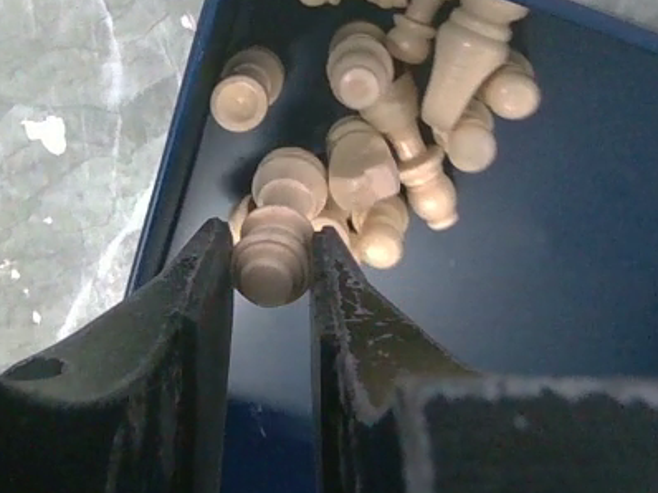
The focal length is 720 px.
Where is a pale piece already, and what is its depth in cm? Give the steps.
Location: (247, 93)
Edge pixels: (222, 77), (274, 102)
Apparent size = sqrt((274 - 222)^2 + (102 - 77)^2) = 58 px
Real size ≈ 1.3 cm
Depth = focal length * real size / apparent size = 720 * 1.3 / 58 = 16.1 cm
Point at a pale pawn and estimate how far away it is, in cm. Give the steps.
Location: (470, 52)
Edge pixels: (436, 49), (492, 73)
Apparent size = sqrt((492 - 436)^2 + (73 - 49)^2) = 61 px
Real size ≈ 1.4 cm
Depth = focal length * real size / apparent size = 720 * 1.4 / 61 = 16.5 cm
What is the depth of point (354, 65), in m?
0.151
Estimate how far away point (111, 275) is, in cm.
22.0
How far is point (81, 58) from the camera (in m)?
0.199
